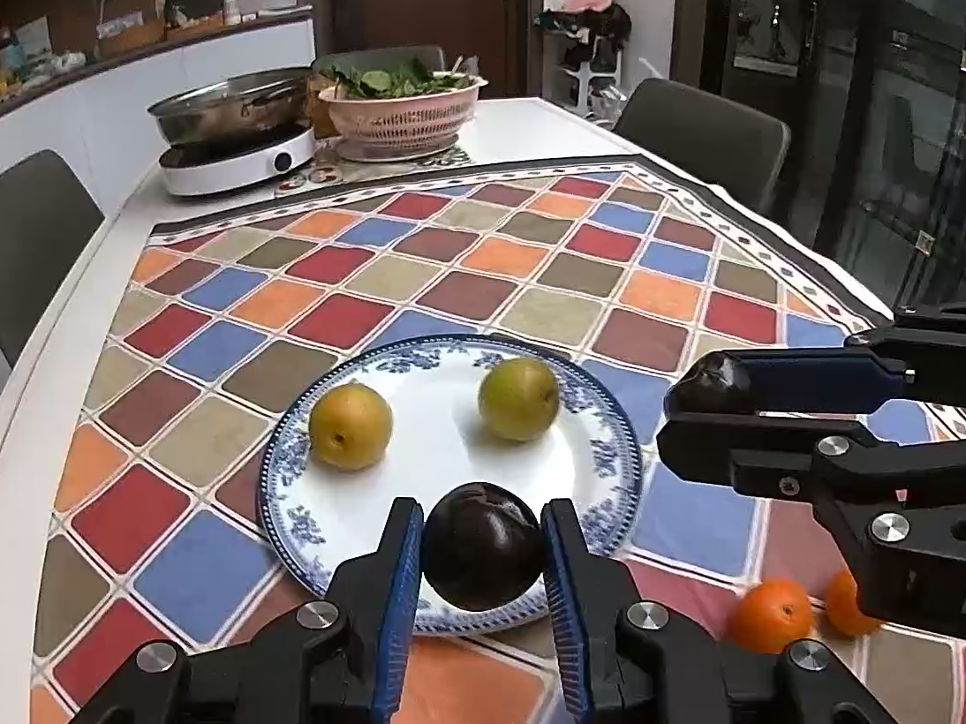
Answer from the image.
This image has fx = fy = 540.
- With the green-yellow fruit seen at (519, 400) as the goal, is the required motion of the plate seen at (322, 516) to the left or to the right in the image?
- Right.
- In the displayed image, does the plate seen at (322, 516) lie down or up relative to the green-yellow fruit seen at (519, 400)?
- Down.
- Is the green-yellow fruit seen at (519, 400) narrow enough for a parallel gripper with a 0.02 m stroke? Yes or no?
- No.
